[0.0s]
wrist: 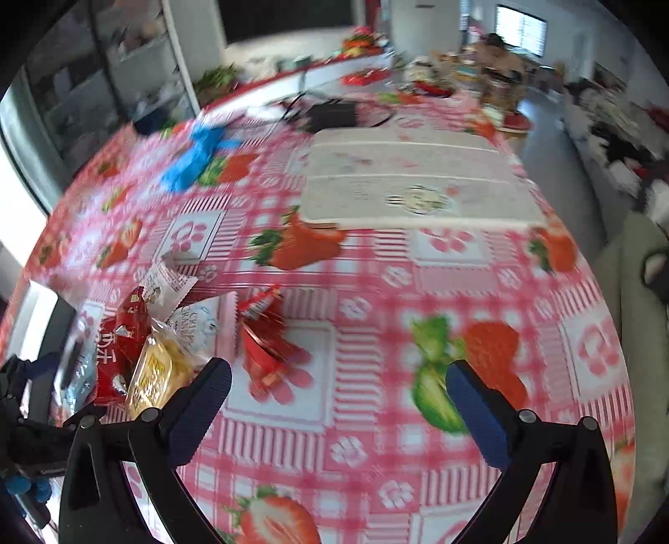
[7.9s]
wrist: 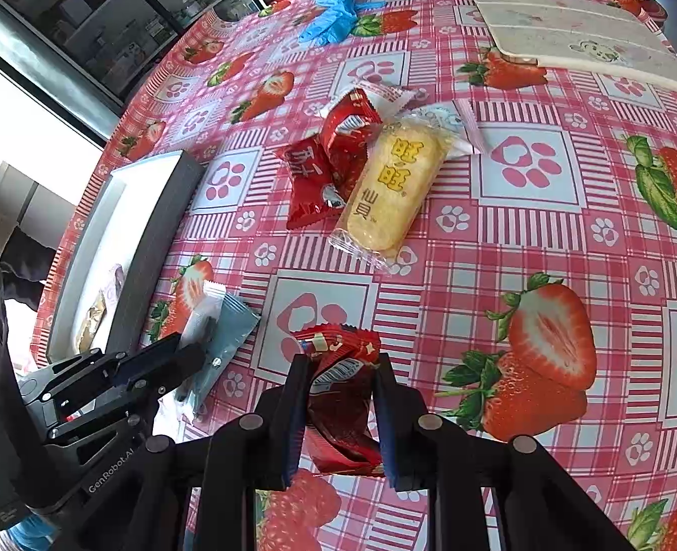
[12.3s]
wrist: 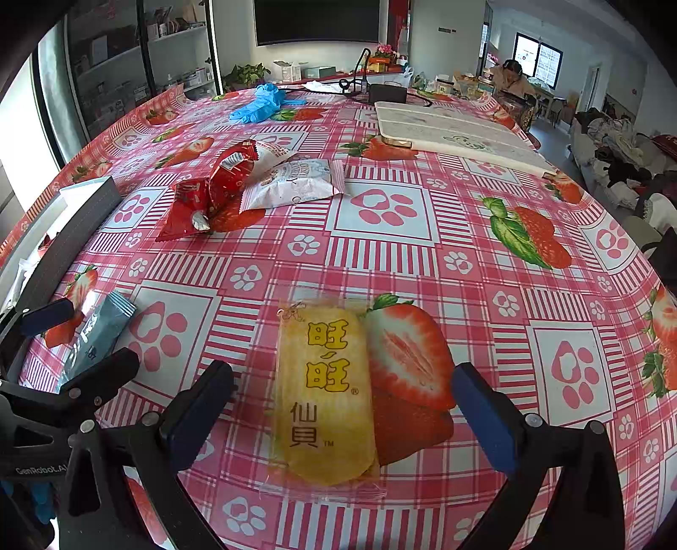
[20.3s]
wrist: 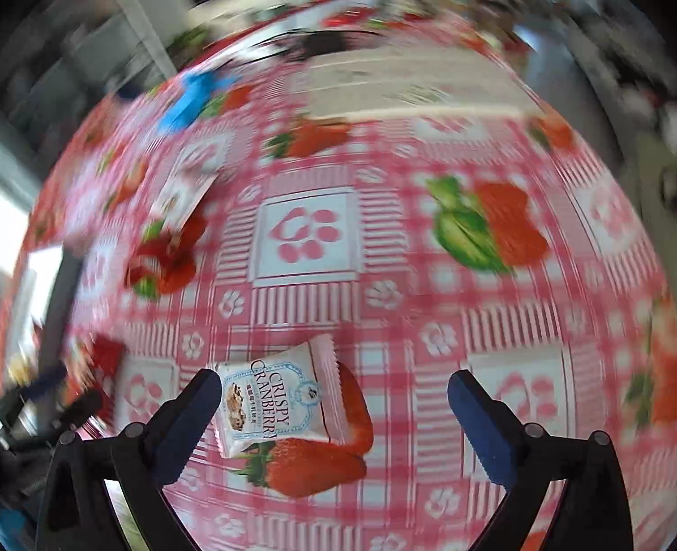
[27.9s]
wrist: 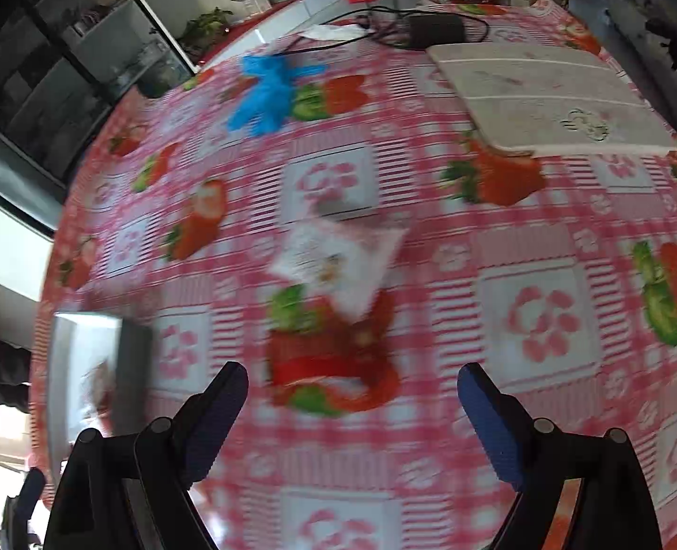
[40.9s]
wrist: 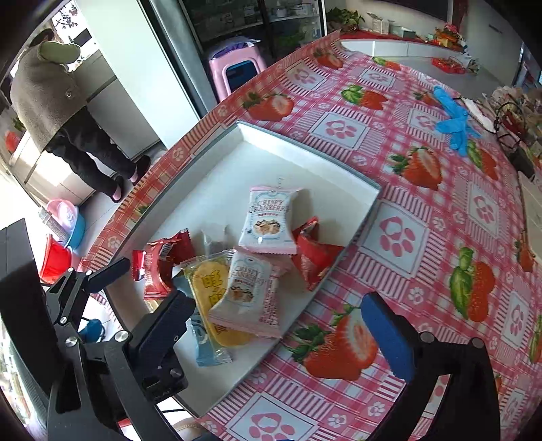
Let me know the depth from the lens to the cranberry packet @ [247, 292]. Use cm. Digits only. 16
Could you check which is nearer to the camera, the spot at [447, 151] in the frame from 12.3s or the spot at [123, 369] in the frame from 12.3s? spot at [123, 369] in the frame from 12.3s
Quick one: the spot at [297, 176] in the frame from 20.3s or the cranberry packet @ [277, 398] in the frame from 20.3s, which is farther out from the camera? spot at [297, 176] in the frame from 20.3s
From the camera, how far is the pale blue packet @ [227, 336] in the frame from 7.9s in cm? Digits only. 19
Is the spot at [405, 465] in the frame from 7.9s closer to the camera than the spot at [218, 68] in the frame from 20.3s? yes
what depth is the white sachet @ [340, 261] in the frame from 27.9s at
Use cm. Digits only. 16
